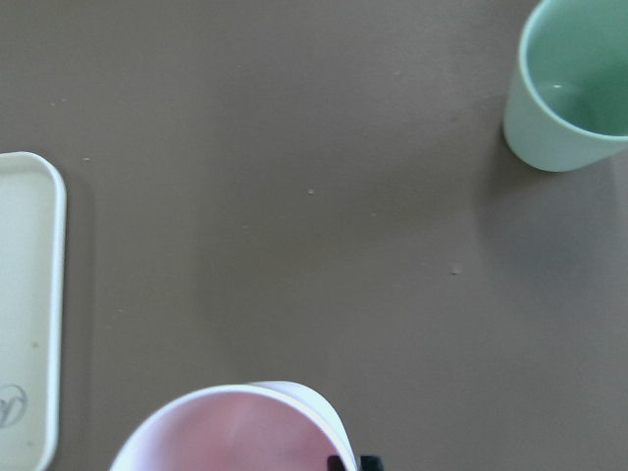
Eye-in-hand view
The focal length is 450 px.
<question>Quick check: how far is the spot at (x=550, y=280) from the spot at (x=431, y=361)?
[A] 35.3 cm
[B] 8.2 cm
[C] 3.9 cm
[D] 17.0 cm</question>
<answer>[B]</answer>
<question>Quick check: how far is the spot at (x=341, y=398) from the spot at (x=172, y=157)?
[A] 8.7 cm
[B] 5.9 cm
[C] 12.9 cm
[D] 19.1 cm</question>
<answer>[D]</answer>
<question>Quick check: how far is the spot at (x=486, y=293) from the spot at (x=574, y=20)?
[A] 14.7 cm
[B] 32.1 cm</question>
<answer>[A]</answer>
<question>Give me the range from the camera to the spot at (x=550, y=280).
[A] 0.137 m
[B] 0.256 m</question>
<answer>[B]</answer>
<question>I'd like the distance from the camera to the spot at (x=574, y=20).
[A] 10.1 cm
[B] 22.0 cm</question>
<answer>[B]</answer>
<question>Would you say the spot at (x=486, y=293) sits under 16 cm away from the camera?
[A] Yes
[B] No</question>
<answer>[B]</answer>
